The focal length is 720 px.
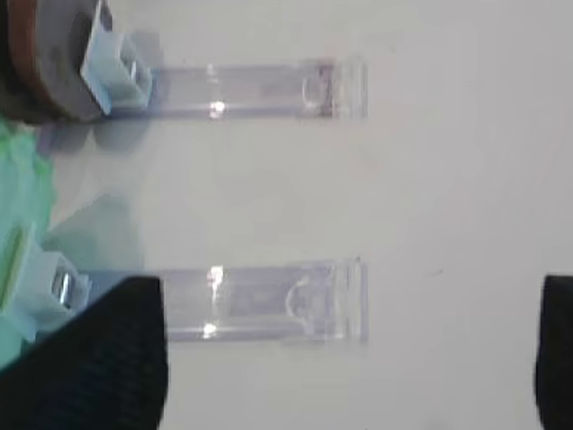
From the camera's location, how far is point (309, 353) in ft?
1.051

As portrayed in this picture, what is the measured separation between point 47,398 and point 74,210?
0.994ft

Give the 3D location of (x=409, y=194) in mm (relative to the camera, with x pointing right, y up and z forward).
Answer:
(61, 10, 352)

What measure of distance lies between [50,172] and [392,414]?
0.614ft

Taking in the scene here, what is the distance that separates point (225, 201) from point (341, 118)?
3.00 inches

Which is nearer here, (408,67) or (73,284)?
(73,284)

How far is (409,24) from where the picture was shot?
409mm

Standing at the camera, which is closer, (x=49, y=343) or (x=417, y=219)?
(x=49, y=343)

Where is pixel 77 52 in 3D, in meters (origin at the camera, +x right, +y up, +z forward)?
(-0.102, 0.080, 0.363)

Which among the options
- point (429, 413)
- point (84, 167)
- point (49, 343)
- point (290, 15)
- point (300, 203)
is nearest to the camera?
point (49, 343)

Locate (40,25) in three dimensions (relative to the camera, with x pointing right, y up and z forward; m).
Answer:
(-0.108, 0.084, 0.328)

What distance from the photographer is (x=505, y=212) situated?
0.341 m

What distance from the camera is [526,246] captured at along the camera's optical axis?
33.1cm

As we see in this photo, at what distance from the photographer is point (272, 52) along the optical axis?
410 mm

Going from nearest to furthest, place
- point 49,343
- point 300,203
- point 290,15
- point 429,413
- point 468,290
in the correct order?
point 49,343
point 429,413
point 468,290
point 300,203
point 290,15

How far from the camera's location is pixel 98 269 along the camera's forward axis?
0.356 metres

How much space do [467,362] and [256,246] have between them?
11.2 centimetres

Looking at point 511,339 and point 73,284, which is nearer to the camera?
point 511,339

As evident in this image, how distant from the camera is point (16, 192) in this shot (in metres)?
0.309

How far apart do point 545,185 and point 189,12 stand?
233mm

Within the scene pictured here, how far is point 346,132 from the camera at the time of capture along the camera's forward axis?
0.376 m

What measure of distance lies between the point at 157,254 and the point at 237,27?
150mm

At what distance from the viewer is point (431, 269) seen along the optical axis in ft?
1.086
